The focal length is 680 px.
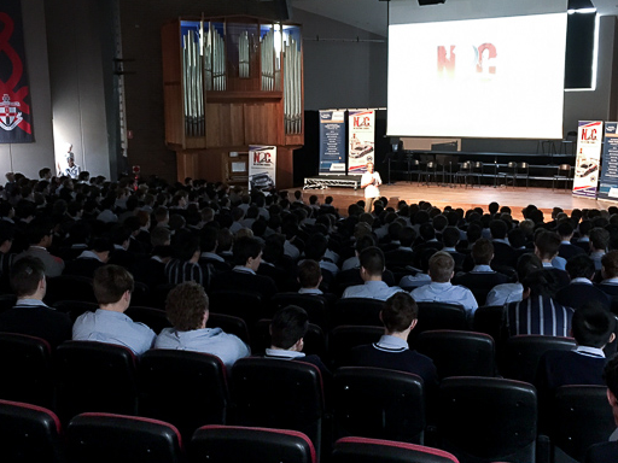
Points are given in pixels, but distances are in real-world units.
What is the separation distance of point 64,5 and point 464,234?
11.8 m

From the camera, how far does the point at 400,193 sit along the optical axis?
16.6 m

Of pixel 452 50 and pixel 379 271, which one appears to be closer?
pixel 379 271

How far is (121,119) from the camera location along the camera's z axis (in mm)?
15574

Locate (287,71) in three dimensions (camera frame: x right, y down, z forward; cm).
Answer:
(-53, -406, 1739)

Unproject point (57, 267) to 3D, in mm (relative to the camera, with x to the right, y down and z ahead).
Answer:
(-2159, 306, 5935)

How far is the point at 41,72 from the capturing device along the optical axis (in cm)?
1518

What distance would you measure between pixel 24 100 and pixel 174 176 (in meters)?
3.72

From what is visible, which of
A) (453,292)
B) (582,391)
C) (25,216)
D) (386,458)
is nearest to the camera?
(386,458)

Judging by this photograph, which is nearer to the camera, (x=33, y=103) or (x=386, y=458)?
(x=386, y=458)

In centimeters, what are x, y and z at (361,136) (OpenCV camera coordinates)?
(135, -242, 1748)

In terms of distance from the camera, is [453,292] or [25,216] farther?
[25,216]

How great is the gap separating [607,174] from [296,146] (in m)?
7.65

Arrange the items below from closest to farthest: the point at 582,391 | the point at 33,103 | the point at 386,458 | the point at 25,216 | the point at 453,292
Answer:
1. the point at 386,458
2. the point at 582,391
3. the point at 453,292
4. the point at 25,216
5. the point at 33,103

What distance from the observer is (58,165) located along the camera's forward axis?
1601 cm

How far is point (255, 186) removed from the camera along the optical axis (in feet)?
54.3

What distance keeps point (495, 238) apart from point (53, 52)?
12498 mm

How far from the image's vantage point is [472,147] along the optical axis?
20380 mm

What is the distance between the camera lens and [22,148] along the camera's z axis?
15.2m

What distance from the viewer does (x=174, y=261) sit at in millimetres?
5714

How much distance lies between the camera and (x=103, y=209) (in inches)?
367

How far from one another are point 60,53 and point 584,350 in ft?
50.2

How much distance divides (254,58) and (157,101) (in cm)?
256
